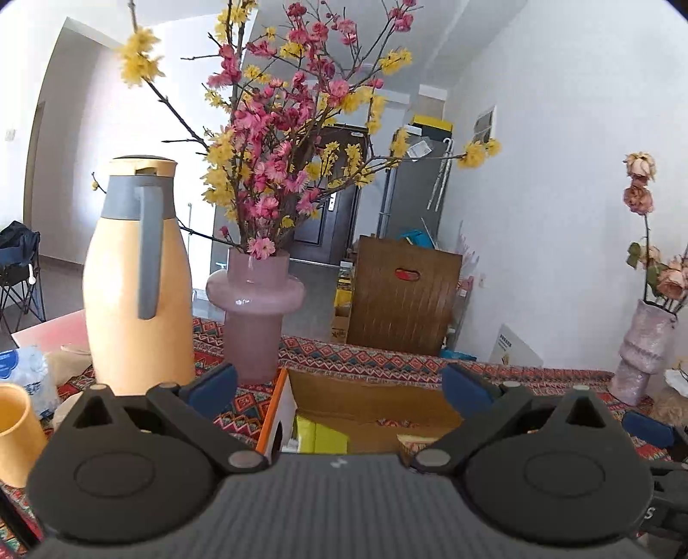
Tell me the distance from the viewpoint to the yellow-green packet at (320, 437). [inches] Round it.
10 in or so.
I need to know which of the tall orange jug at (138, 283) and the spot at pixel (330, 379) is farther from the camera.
The spot at pixel (330, 379), it's more distant.
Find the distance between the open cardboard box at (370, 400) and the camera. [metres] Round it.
The open cardboard box at (370, 400) sits about 0.41 m away.
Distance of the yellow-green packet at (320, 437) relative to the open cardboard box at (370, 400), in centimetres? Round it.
roughly 17 cm
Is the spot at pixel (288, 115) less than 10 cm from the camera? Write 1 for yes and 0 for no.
0
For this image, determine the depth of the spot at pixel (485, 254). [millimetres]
Roughly 1860 mm from the viewpoint.
